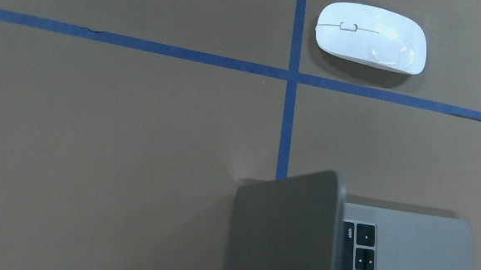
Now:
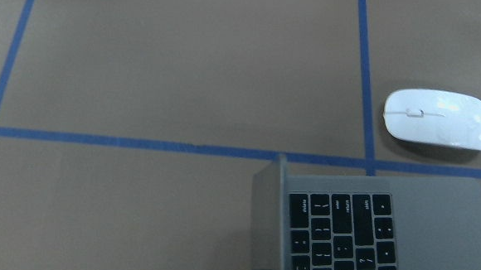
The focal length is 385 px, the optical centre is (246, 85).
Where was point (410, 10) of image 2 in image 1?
out of view
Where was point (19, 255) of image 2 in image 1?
out of view
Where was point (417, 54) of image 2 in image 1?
out of view
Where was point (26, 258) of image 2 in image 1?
out of view
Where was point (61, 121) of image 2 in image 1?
out of view
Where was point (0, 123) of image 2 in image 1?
out of view
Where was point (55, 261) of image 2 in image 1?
out of view
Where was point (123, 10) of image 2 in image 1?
out of view
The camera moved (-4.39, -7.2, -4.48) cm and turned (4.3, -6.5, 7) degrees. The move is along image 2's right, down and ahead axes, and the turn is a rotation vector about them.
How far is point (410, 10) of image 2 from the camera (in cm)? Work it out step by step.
Same point in image 1: out of view, so can't triangulate
Estimated depth ≈ 46.9 cm
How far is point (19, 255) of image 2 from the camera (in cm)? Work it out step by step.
Same point in image 1: out of view, so can't triangulate
Estimated depth ≈ 35.5 cm
